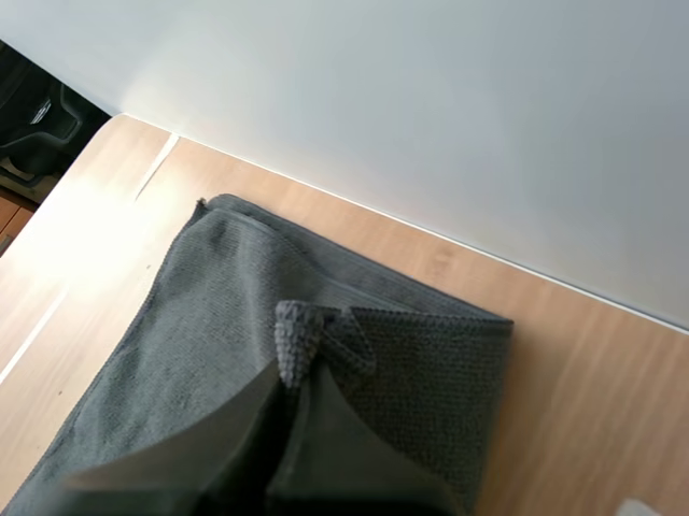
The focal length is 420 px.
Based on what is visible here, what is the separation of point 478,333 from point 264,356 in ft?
0.396

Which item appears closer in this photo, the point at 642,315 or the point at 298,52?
the point at 298,52

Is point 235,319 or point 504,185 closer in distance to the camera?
point 504,185

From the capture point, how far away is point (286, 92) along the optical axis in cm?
15.2

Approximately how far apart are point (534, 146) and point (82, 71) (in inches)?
17.73

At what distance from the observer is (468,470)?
14.4 cm

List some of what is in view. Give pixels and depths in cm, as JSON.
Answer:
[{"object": "towel", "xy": [160, 355], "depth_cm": 27.9}]

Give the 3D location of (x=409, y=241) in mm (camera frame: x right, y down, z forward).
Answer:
(32, -11, 221)

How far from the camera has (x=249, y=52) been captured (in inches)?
5.38

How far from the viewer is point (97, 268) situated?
0.392m

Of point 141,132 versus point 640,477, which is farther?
point 141,132

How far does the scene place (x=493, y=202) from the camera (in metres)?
0.137

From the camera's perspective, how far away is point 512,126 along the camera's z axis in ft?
0.305

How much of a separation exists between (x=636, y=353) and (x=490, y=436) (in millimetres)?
60

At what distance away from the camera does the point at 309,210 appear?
0.272 m

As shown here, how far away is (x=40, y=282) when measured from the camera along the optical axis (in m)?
0.448

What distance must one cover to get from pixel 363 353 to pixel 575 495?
0.091 meters

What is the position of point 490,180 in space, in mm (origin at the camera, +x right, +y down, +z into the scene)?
(42, -24, 123)
